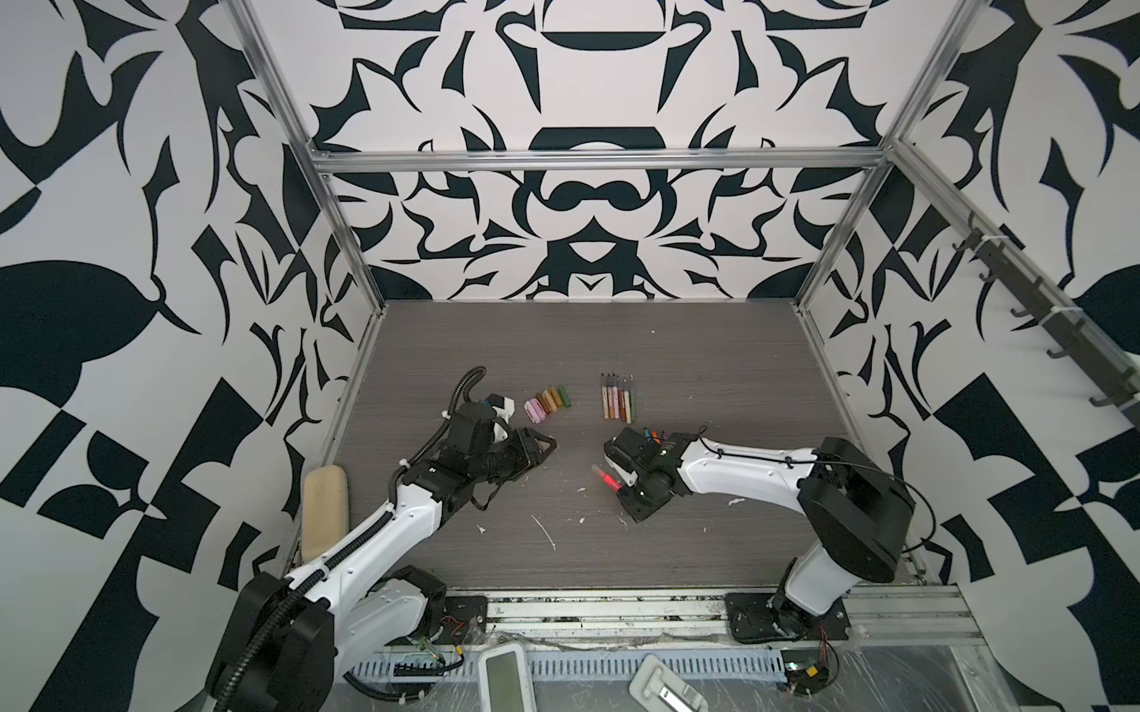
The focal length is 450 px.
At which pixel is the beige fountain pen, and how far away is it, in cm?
(604, 394), 103.6 cm
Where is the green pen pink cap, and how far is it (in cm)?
(633, 400), 102.5 cm
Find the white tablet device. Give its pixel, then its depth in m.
(503, 678), 0.667 m
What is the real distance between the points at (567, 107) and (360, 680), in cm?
105.9
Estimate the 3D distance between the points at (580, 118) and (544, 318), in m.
0.522
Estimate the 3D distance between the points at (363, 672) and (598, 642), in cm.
37.4
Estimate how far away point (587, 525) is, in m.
0.857
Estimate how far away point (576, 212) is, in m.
1.073
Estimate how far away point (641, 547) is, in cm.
82.9
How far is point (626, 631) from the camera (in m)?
0.743
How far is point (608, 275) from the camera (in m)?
1.219
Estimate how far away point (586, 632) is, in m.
0.743
